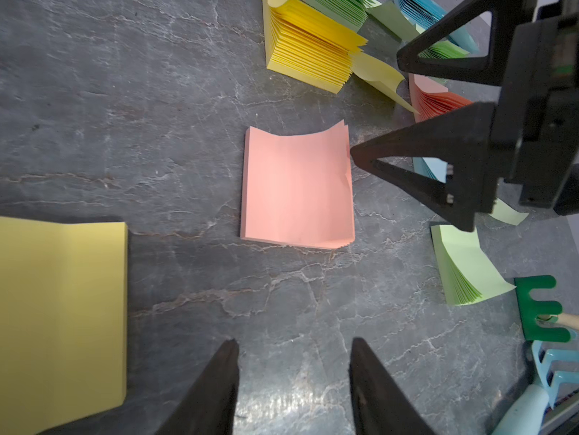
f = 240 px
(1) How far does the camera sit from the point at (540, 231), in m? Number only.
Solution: 0.425
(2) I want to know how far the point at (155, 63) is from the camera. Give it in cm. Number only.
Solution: 15.9
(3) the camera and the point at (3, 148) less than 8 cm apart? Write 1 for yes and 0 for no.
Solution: 0
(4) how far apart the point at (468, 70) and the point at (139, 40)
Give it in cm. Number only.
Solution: 23.2
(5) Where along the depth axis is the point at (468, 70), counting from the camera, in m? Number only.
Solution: 0.179
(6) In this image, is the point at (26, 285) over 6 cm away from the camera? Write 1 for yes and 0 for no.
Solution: 1
